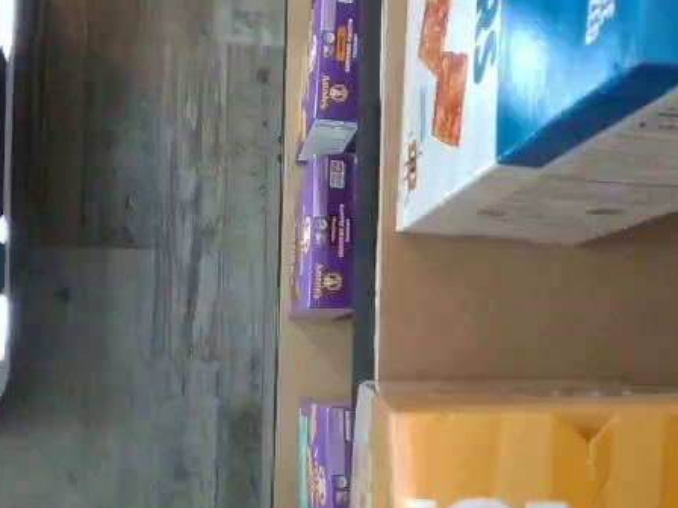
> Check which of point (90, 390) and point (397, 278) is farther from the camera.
point (90, 390)
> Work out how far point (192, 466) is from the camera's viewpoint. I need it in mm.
about 1032 mm
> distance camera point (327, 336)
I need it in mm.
about 999 mm
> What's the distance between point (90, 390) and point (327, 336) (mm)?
about 268 mm
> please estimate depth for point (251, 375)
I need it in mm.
about 1052 mm
